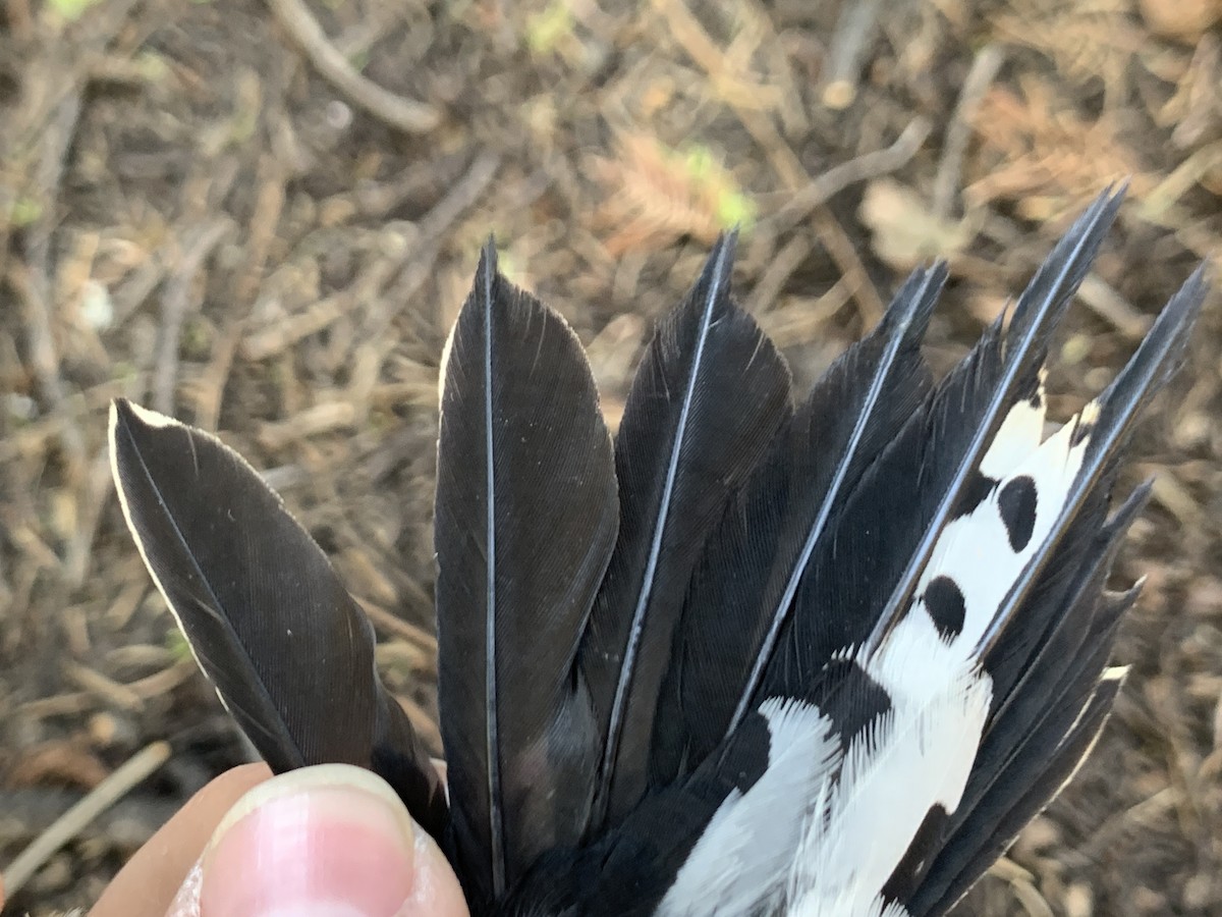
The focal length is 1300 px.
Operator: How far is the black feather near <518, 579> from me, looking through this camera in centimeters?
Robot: about 9.5 cm
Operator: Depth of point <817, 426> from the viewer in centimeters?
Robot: about 9.9 cm
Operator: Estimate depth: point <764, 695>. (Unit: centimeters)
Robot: about 9.9 cm
